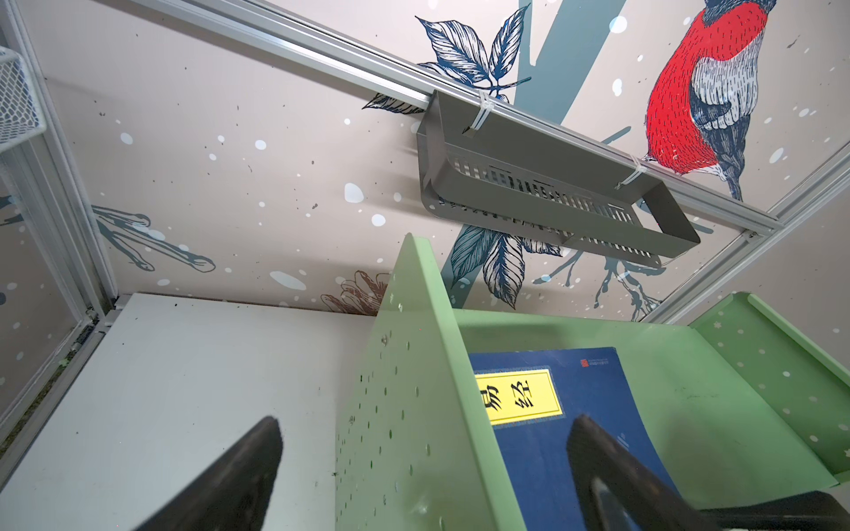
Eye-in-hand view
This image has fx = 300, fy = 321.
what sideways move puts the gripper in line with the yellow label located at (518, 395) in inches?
right by 2.7 inches
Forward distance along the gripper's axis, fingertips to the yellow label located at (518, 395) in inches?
~3.5 inches
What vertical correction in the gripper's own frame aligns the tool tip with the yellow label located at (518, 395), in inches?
down by 3.5 inches
